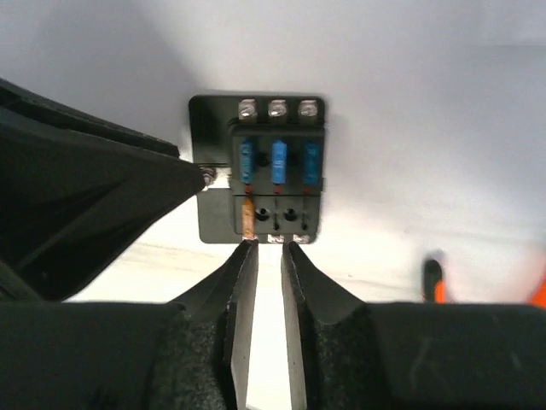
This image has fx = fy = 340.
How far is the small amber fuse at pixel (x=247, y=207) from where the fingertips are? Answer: 3 cm
